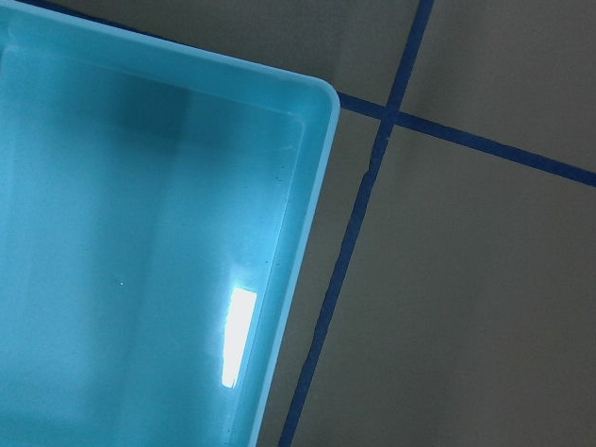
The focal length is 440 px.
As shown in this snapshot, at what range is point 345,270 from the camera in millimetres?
345

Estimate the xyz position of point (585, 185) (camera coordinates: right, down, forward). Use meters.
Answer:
(0.226, -0.030, 0.343)

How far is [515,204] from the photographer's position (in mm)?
343

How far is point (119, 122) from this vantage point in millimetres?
319

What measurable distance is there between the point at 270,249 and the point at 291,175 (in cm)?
5.9

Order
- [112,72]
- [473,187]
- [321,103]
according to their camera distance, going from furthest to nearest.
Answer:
[473,187] > [112,72] > [321,103]

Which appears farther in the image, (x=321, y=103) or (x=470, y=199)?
(x=470, y=199)

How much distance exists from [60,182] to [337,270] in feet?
0.72

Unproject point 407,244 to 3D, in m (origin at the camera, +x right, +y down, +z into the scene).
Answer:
(0.087, 0.017, 0.344)

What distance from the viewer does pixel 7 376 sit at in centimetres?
34.4

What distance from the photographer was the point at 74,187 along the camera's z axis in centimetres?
32.5

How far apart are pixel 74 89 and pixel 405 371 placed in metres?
0.34

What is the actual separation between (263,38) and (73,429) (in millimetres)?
342

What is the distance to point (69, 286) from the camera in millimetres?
335

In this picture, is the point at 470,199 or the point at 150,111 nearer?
the point at 150,111

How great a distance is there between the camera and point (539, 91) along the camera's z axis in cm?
33.1

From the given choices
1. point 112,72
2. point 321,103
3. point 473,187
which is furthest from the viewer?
point 473,187

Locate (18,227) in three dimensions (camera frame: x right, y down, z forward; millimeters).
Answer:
(-211, 3, 327)

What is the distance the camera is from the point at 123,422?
35.2 centimetres

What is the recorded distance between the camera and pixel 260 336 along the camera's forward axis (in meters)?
0.33

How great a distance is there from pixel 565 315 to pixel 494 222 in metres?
0.10

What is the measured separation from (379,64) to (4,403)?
1.298ft

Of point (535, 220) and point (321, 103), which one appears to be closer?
point (321, 103)
